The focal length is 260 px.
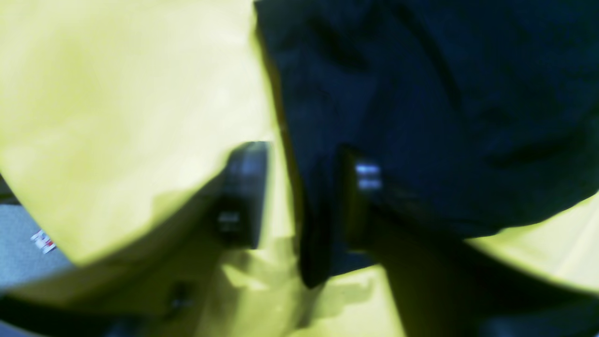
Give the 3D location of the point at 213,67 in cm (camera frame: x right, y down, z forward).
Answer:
(-4.8, -5.6, 14.1)

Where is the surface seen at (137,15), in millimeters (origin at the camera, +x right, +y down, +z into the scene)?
(-82, -78, 129)

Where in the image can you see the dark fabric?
[445,93]

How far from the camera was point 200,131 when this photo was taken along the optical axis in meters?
0.142

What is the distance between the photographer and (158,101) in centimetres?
13.5

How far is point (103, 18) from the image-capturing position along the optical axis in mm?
125

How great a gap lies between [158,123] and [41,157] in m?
0.054

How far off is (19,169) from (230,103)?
0.339 ft

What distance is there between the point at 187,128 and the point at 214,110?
0.059 feet

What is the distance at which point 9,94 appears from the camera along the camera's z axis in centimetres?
11.6

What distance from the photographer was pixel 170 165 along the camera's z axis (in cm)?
13.8

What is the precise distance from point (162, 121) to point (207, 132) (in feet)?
0.076

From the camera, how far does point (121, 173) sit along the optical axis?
0.132 metres

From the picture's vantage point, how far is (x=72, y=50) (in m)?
0.122

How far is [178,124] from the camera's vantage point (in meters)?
0.138
